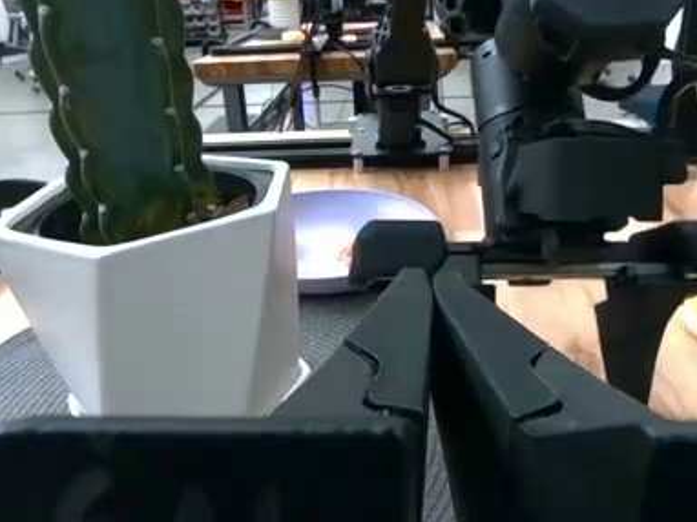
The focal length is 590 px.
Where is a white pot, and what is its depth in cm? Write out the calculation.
Position in the image: (161, 313)
Edge pixels: (22, 306), (296, 280)
Apparent span = √((296 − 22)² + (306 − 280)²) = 275 px
True span ≈ 12.5 cm
Distance = focal length × true span / apparent span = 590 × 12.5 / 275 = 26.8 cm
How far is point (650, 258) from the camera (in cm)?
27.9
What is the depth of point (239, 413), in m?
0.294
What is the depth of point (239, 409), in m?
0.293
